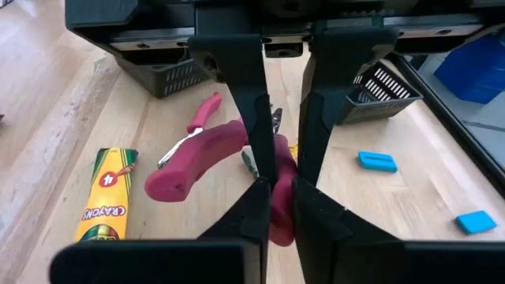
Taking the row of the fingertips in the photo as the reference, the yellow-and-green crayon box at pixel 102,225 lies below it.
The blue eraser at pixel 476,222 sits 32.5 cm from the gripper's fingertips.
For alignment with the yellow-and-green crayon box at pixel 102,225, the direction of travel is left.
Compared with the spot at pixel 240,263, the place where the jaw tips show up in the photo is higher.
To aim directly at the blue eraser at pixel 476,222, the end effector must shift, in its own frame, down.
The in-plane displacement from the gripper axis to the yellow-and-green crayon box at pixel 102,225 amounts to 12.2 cm to the left and 6.6 cm down.
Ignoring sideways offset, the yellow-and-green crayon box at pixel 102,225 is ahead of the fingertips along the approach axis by 5.8 cm.
